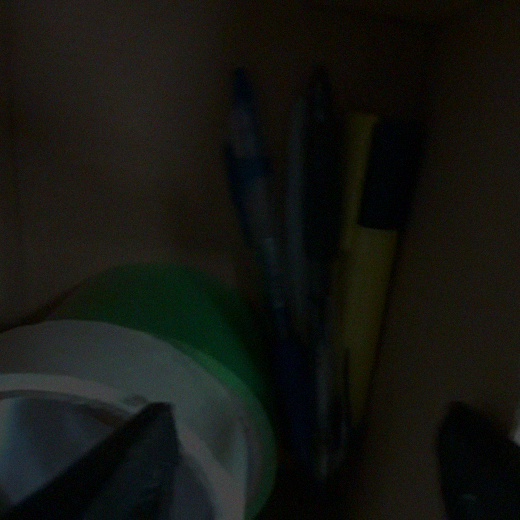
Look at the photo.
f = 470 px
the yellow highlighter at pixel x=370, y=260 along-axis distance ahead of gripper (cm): 6
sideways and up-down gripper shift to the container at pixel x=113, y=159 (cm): 7 left, 3 up
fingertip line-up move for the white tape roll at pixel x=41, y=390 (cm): 6 left, 0 up
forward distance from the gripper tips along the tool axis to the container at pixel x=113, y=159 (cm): 9
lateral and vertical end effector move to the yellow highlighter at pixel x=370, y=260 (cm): 2 right, 1 up
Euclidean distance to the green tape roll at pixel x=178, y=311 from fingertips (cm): 6
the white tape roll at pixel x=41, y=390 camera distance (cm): 10
